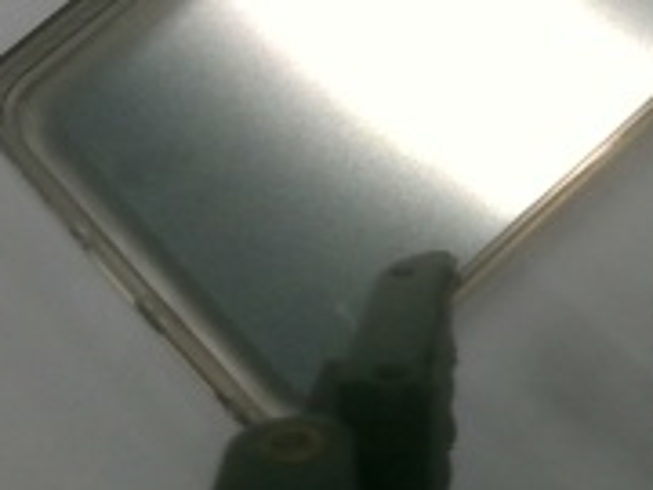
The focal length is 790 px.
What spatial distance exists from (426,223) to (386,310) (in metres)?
0.052

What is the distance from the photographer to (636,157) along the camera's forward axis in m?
0.133

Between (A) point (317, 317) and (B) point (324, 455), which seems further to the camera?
(A) point (317, 317)

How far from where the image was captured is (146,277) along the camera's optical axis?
0.144 meters

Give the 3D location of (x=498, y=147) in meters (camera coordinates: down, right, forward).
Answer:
(-0.017, 0.030, 0.136)

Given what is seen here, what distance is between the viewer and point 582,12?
0.448 ft

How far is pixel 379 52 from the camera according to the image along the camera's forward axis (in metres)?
0.142

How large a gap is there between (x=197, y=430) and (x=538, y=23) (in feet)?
0.302

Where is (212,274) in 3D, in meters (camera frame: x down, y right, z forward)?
(0.005, -0.019, 0.142)

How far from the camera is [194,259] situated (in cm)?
14.3

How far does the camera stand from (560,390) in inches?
5.09

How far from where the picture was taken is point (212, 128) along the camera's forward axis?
14.6cm

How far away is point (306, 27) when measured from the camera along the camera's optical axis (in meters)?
0.145

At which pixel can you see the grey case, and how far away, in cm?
[448, 59], 13.9 cm

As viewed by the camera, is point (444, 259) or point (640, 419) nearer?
point (444, 259)

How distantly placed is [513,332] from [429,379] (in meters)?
0.063

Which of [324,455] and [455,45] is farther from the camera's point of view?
[455,45]

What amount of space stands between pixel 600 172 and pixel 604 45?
23mm
